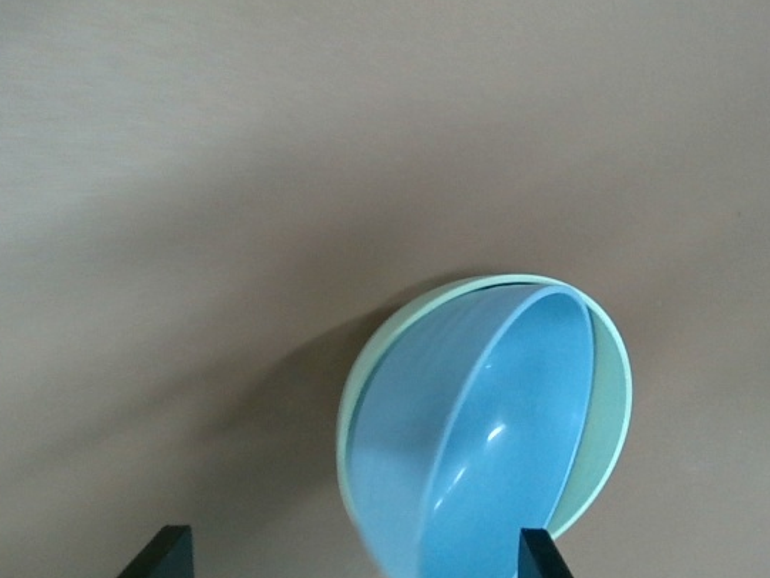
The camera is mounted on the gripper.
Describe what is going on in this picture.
A blue bowl sits tilted inside a pale green bowl on a plain beige-grey surface. Soft shadows fall to the left of the bowls, and two dark gripper tips show at the bottom edge.

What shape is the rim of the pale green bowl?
The rim is round, looking slightly oval from this angle.

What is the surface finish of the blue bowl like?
Smooth and glossy

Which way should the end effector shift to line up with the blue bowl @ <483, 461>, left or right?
Right

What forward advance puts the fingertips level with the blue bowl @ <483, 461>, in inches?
~4.3in

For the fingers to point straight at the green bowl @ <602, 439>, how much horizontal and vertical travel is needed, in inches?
Right by 4.5in / up by 0.0in

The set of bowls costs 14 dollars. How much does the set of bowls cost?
The set of bowls costs 14 dollars.

